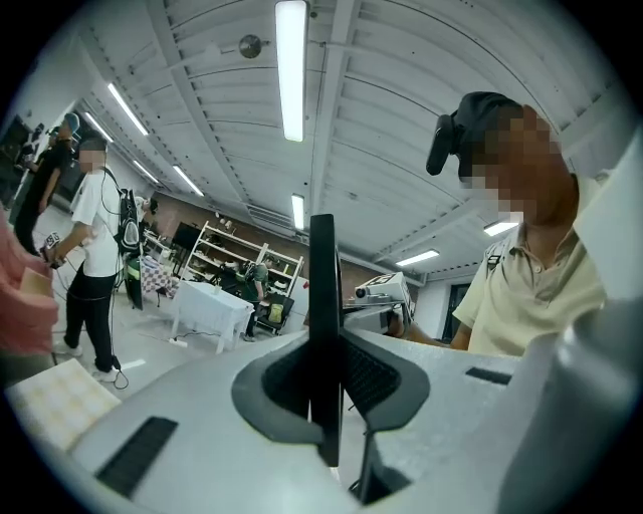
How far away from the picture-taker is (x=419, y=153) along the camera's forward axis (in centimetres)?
129.3

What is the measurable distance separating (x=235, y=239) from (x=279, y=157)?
2708 millimetres

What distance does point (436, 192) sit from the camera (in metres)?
1.646

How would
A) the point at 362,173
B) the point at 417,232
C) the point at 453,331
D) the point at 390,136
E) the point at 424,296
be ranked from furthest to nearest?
the point at 424,296 → the point at 453,331 → the point at 417,232 → the point at 362,173 → the point at 390,136

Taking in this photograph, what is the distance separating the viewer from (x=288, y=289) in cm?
363.7

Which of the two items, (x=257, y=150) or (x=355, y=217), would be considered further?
(x=355, y=217)

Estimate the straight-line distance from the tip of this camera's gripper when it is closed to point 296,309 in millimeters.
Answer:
3732

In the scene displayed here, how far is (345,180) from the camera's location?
212.6 centimetres

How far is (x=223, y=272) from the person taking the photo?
3.421m

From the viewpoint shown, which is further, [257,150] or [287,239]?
[287,239]

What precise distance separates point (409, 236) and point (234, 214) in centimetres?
482.6

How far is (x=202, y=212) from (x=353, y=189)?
4753 millimetres

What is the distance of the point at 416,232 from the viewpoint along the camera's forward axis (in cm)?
261.9

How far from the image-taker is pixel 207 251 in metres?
3.814

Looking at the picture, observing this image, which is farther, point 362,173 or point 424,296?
point 424,296

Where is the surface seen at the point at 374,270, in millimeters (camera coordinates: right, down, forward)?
(1598, 463, 4560)

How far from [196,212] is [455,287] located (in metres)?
8.278

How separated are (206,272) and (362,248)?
4478 millimetres

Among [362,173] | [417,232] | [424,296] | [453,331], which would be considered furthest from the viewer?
[424,296]

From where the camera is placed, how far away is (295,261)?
386.8 centimetres

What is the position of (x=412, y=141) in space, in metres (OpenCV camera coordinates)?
(0.920, -1.180, 1.206)

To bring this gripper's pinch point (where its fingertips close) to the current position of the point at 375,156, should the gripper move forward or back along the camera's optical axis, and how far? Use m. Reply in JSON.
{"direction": "forward", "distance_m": 1.459}

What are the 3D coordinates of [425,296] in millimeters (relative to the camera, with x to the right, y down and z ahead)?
(3224, 1290, 4161)

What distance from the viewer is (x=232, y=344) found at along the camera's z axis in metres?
1.858

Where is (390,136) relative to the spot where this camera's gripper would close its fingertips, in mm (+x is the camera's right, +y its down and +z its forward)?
(693, -1296, 1149)

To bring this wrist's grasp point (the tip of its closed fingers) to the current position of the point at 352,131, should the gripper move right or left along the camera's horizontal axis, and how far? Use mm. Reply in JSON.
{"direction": "right", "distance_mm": 312}

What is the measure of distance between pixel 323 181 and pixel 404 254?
2.844 meters
